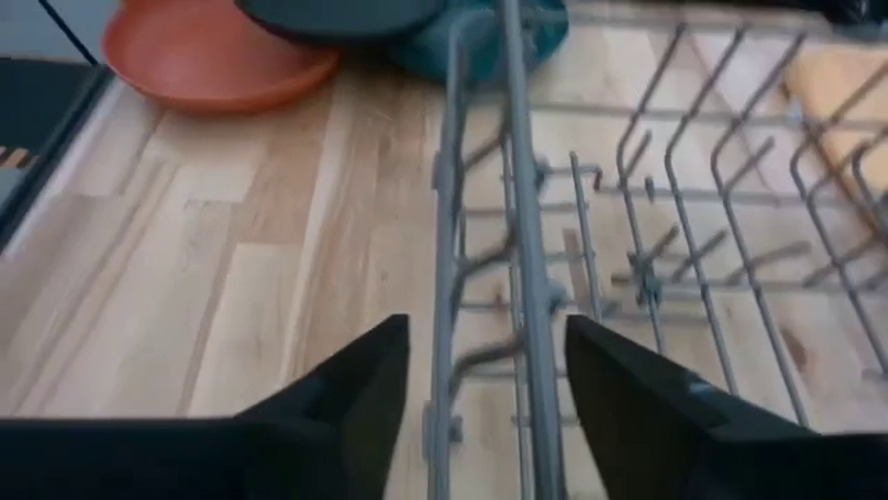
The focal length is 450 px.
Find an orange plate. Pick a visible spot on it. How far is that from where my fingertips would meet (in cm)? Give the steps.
Where the fingertips would meet: pixel (489, 329), depth ≈ 10.9 cm
Orange plate: pixel (192, 54), depth ≈ 38.1 cm
Ahead = object depth − fingertip depth = 38.1 − 10.9 = 27.2 cm
Right of the fingertips ≈ -22.9 cm
Down from the fingertips ≈ -18.9 cm
Total distance = √(ahead² + right² + down²) = √(27.2² + (-22.9)² + (-18.9)²) = 40.3 cm
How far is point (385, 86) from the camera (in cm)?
38.9
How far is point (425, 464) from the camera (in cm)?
23.0
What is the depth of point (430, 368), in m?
0.257
